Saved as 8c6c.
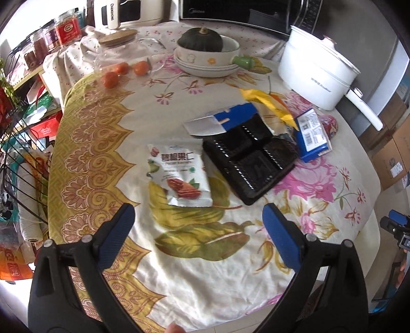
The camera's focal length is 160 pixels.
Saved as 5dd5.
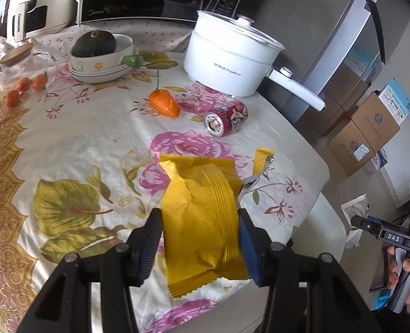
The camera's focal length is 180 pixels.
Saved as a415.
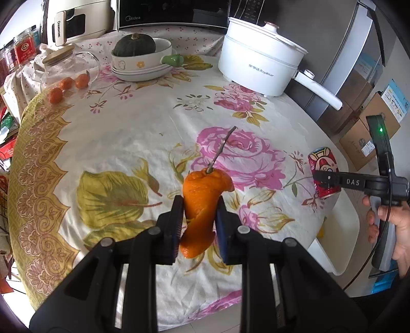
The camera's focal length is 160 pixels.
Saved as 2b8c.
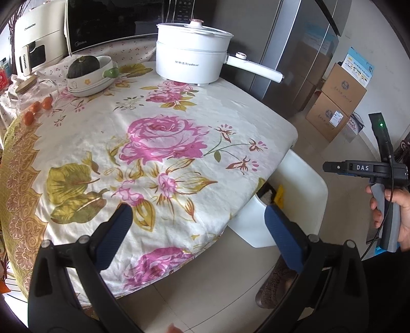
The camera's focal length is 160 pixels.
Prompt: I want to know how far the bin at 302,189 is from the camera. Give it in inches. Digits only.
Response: 16.8

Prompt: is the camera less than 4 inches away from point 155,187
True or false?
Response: False

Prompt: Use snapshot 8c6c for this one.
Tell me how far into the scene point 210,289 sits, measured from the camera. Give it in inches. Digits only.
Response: 5.4

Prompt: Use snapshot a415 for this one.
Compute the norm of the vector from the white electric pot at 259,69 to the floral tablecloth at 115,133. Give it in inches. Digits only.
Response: 13.2

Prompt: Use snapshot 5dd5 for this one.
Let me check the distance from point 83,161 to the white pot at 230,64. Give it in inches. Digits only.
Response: 13.3

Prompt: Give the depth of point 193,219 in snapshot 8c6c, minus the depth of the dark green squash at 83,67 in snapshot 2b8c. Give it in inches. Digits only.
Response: -3.9

